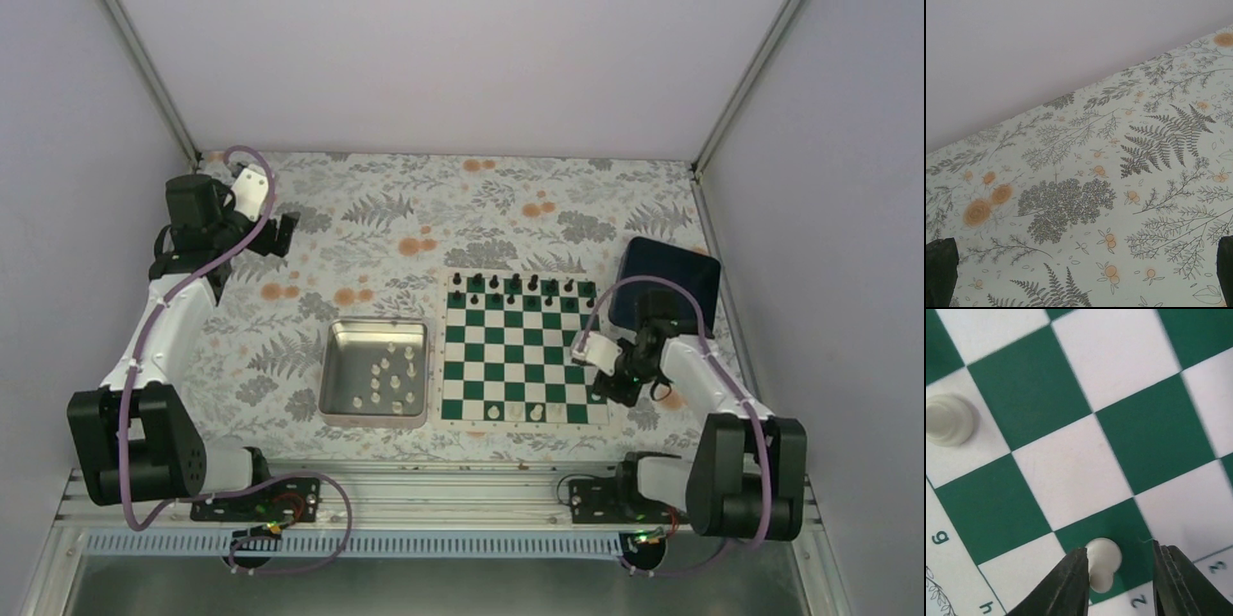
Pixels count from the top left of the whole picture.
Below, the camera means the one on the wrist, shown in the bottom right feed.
**Question:** What left-right and up-down translation of the end effector aligns it with the board near (1156, 430), leaving depth alone?
**Answer:** right 0.011 metres and up 0.037 metres

**Question:** In gripper-forward terms, how far away is the board near (1156, 430) from the tips?
**Answer:** around 0.032 metres

